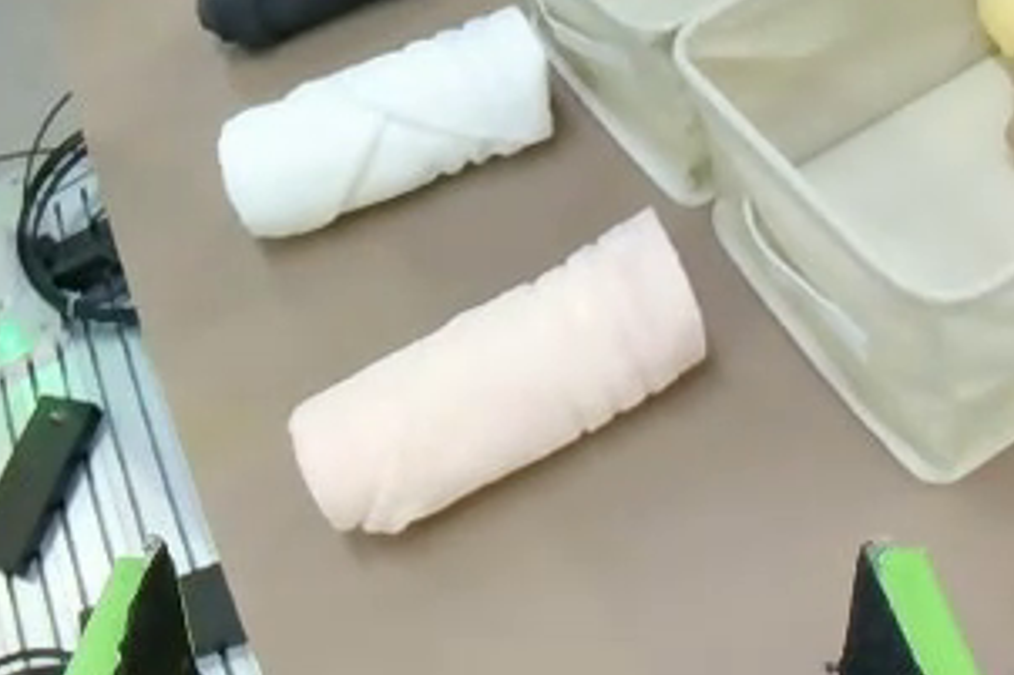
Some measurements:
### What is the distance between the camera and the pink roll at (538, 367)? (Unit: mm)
about 591 mm

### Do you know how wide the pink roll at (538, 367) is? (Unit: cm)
about 8.0 cm

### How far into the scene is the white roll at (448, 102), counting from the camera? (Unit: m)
about 0.731 m

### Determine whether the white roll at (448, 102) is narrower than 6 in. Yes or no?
yes

